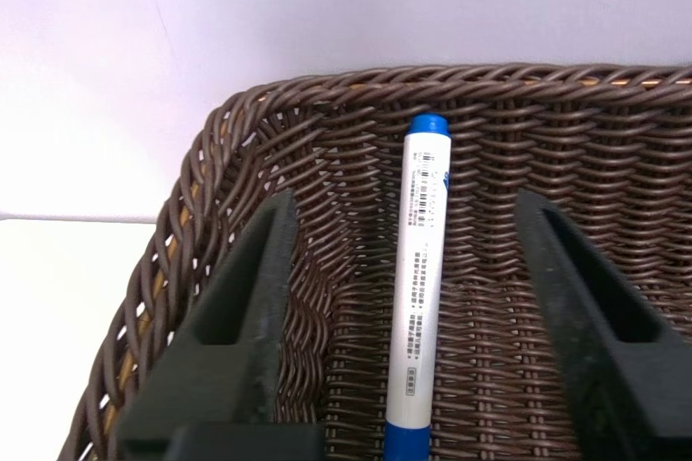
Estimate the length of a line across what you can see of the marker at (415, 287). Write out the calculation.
Real size ≈ 1.5 cm
Edges: (394, 286), (439, 289)
Size in pixels = √((439 - 394)² + (289 - 286)²) = 45 px
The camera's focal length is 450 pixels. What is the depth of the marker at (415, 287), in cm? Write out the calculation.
Depth = focal length · real size / size in pixels = 450 · 1.5 / 45 = 15.0 cm
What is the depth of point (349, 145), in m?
0.179
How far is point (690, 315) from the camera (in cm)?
19.8
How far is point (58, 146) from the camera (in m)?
0.231
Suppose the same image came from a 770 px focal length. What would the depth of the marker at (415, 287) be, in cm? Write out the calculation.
Depth = focal length · real size / size in pixels = 770 · 1.5 / 45 = 25.7 cm
